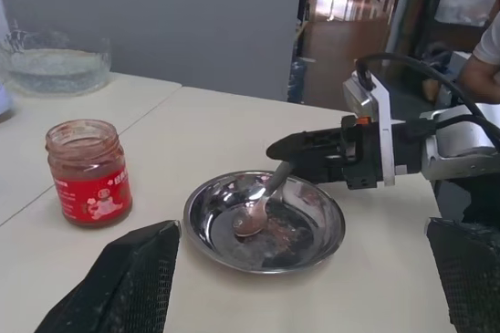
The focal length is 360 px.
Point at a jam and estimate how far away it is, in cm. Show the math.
Location: (88, 173)
Endpoints: (78, 120), (99, 226)
Size in the image = √((99 - 78)² + (226 - 120)²) = 108 px
True size ≈ 8.9 cm
Depth = focal length · true size / size in the image = 360 · 8.9 / 108 = 29.7 cm
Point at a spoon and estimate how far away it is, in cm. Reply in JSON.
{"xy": [261, 202], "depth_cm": 34.5}
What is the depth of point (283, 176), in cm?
35.0
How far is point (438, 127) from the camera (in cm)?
29.1
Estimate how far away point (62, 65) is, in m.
0.52
